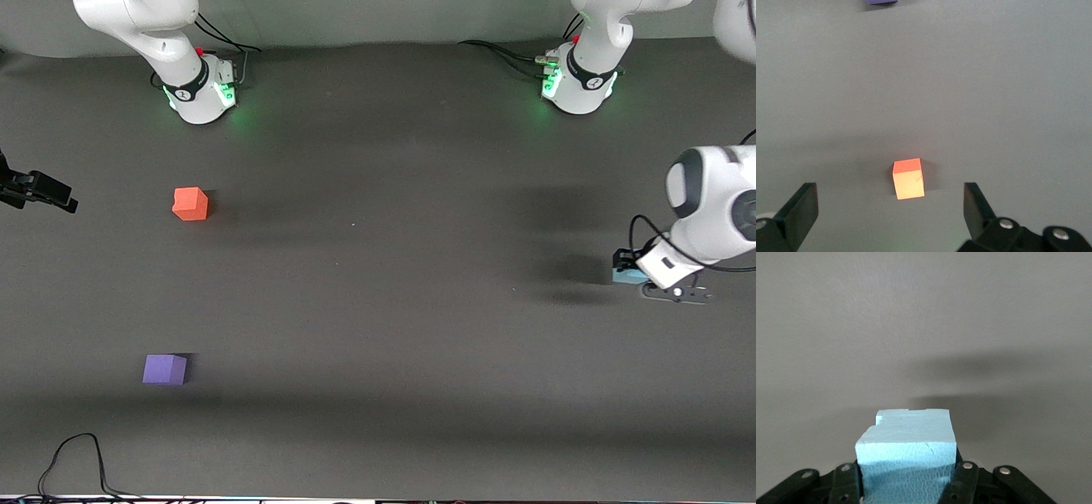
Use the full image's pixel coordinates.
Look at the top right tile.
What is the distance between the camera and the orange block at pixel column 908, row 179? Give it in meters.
0.543 meters
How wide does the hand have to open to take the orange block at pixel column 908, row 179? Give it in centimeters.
6.5 centimeters
